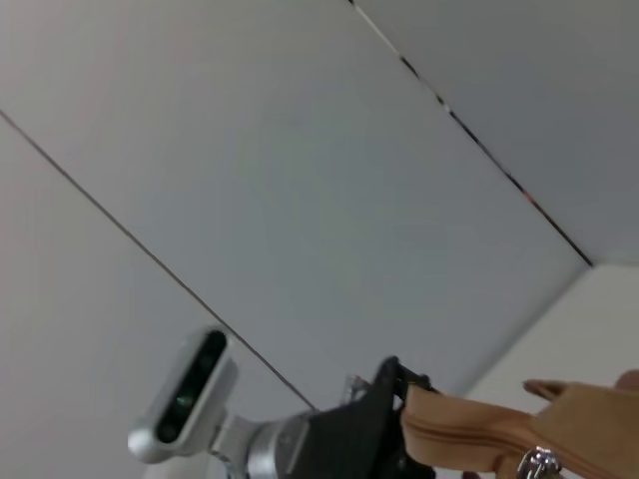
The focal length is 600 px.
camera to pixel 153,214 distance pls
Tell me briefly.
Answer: Relative to the camera, pixel 153,214 sits at a depth of 0.740 m.
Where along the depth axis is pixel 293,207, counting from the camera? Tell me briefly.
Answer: The camera sees pixel 293,207 at a depth of 0.773 m.
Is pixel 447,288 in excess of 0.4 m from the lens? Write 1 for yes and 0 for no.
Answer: 1
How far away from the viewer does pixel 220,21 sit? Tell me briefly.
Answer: From where the picture was taken, pixel 220,21 is about 0.750 m away.
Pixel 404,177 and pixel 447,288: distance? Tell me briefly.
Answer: Going straight from pixel 404,177 to pixel 447,288 covers 0.162 m.
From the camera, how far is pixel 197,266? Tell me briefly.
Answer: Relative to the camera, pixel 197,266 sits at a depth of 0.750 m.
